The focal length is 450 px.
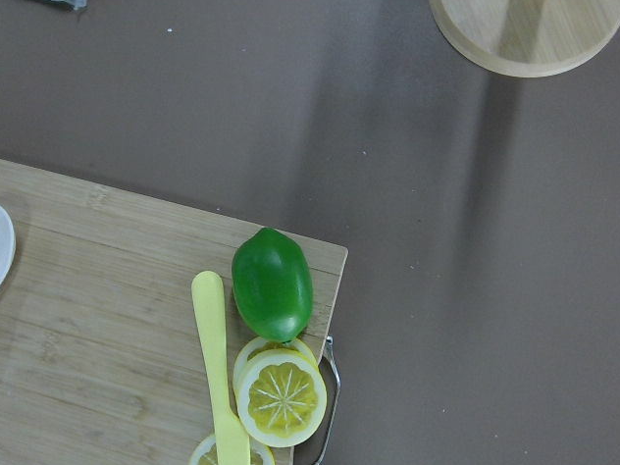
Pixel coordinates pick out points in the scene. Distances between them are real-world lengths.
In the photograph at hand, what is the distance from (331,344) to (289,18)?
0.829 ft

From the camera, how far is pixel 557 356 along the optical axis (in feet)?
1.046

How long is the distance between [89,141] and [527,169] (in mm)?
334

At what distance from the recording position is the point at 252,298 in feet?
0.896

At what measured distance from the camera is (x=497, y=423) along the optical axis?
0.316 metres

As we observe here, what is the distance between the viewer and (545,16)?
0.333 metres

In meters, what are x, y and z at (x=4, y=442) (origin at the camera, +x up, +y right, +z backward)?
(-0.147, -0.213, -0.314)

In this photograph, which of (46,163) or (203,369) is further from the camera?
(46,163)

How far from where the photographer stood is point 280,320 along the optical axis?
0.273 meters

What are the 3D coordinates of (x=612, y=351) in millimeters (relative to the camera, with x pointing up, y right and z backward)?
(-84, 213, -317)

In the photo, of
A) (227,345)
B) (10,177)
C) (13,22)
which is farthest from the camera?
(13,22)

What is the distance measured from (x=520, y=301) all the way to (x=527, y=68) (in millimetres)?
173

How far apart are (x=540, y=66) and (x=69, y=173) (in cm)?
36.7

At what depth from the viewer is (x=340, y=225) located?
1.103 feet

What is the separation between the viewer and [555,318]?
0.322 meters

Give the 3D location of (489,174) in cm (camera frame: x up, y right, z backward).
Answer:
(4.3, 13.2, -33.5)

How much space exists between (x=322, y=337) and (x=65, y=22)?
323mm

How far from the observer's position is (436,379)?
32.2cm

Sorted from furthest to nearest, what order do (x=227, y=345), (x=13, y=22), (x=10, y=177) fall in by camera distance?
1. (x=13, y=22)
2. (x=10, y=177)
3. (x=227, y=345)

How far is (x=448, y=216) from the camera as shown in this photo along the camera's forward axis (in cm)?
33.3

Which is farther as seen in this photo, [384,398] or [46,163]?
[46,163]

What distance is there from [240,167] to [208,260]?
2.98 inches

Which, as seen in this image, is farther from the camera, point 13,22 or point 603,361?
point 13,22
